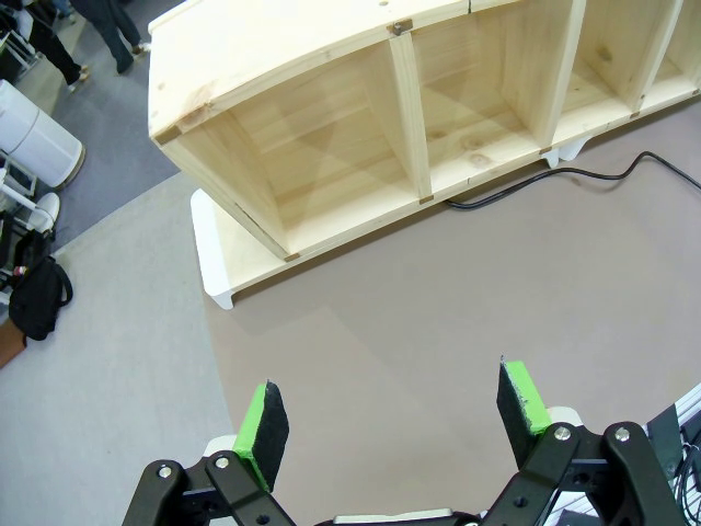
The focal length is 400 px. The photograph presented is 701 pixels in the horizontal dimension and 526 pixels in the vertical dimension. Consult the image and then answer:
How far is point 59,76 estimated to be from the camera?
2.918m

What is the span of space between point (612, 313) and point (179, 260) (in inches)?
65.99

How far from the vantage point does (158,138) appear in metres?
0.272

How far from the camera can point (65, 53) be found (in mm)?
2302

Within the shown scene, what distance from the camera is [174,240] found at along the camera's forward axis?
68.10 inches

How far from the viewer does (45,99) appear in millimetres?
2830

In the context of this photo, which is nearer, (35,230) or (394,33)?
(394,33)

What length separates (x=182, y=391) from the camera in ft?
4.841

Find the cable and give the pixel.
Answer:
[566,171]

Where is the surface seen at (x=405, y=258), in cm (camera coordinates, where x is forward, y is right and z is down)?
(55.0, 7.8, -1.5)

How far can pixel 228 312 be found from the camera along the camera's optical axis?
58.7 cm

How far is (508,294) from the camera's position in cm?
49.9

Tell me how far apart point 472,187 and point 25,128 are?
8.268ft

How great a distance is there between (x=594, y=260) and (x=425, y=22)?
0.402 meters

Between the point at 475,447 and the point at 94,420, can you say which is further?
the point at 94,420

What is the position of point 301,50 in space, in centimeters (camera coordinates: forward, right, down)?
(25.7, -3.5, -15.8)

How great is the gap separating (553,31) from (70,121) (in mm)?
3371

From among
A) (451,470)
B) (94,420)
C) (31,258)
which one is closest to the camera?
(451,470)
